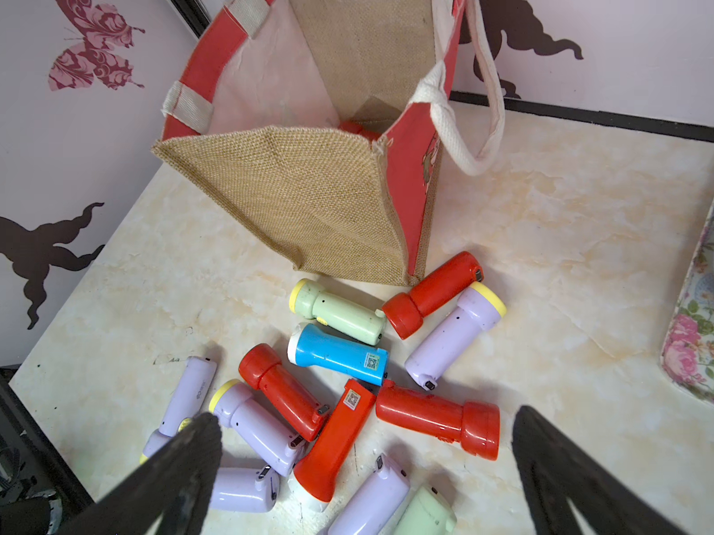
How far does the surface at (180, 398) lie from the point of view of this shot?
a) 8.5 inches b) 4.7 inches c) 15.4 inches d) 2.6 inches
c) 15.4 inches
For this image, is the camera closer to the surface at (404, 242) or not, when compared with the surface at (477, 227)?
a) Yes b) No
a) Yes
is the surface at (239, 320) nearer to camera compared to the surface at (532, 351)
a) No b) Yes
a) No
what depth is the surface at (234, 449) at
a) 30.5 inches b) 15.3 inches
b) 15.3 inches
What's the distance from my viewpoint to the surface at (675, 128)?
a) 14.2 inches b) 46.2 inches c) 21.0 inches d) 31.1 inches
a) 14.2 inches
What is the distance between the surface at (477, 227) and the surface at (239, 320), measured point to point?
a) 9.5 inches b) 13.9 inches c) 6.5 inches
b) 13.9 inches
